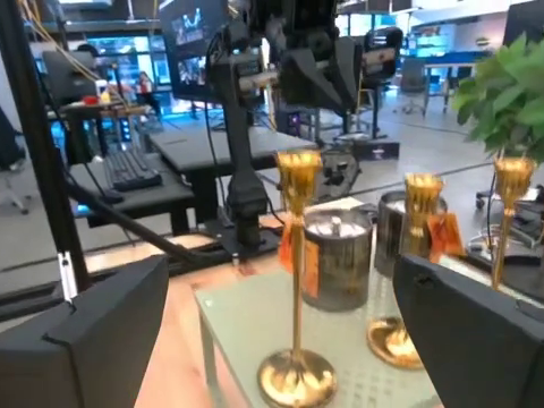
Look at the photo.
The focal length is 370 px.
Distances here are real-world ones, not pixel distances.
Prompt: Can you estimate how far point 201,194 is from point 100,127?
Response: 9.2 ft

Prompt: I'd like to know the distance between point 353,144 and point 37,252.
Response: 12.1 ft

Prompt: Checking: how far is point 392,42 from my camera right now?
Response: 1.3 ft

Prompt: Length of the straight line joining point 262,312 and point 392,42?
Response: 1.0 ft

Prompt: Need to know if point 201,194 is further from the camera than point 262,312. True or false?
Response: true

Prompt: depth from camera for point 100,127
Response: 10.9 ft

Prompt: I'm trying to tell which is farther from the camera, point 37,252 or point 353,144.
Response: point 353,144

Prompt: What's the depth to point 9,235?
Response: 9.0 ft

